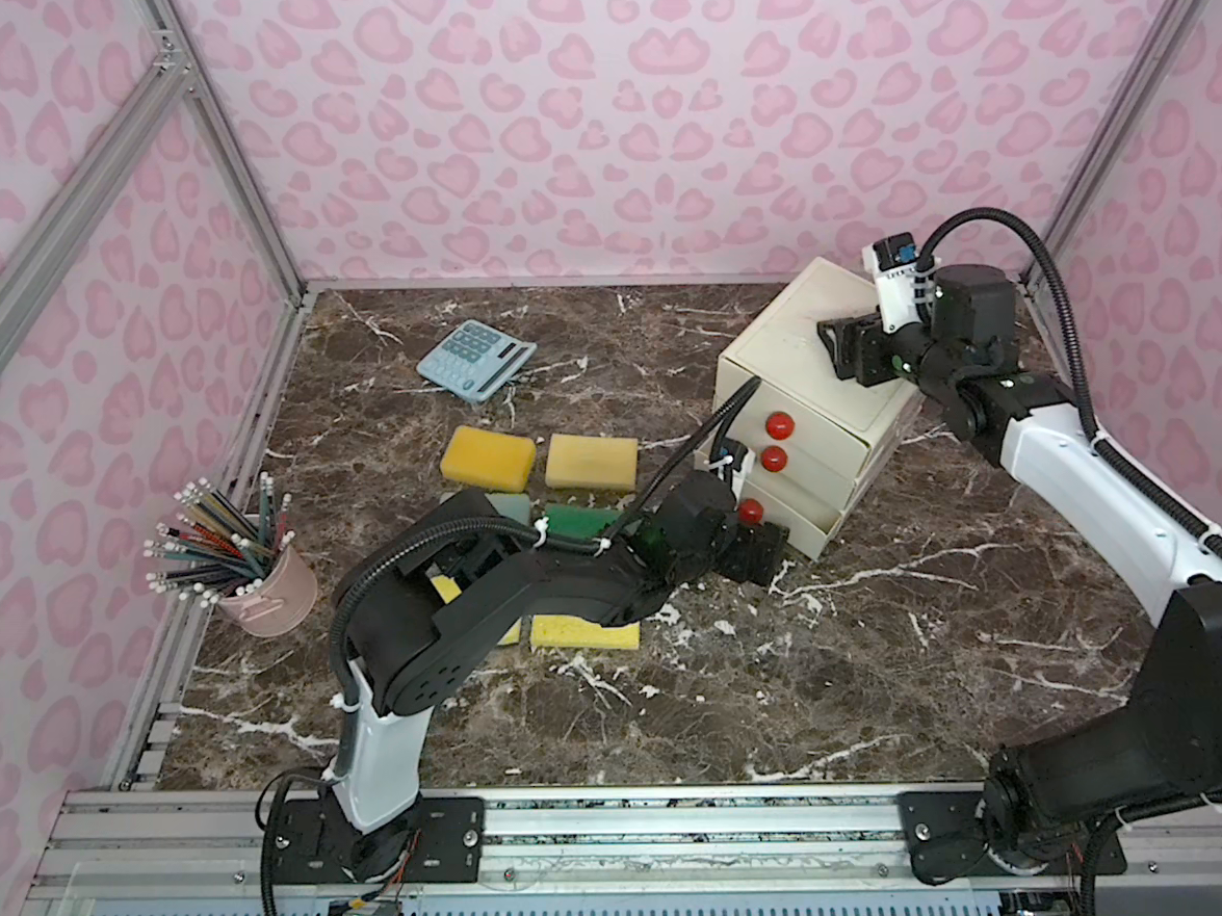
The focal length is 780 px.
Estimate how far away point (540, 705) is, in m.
0.83
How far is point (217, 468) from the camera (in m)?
1.08
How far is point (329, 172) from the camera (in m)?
1.12
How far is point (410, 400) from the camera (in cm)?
109.7
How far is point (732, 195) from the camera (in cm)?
115.5
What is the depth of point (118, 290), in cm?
87.2
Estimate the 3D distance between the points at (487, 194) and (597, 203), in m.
0.16
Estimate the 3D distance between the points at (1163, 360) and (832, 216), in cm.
47.2
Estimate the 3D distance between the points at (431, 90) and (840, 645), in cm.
85.0
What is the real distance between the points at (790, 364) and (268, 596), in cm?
60.8
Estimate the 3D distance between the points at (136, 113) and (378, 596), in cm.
66.7
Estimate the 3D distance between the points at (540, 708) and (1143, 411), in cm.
86.7
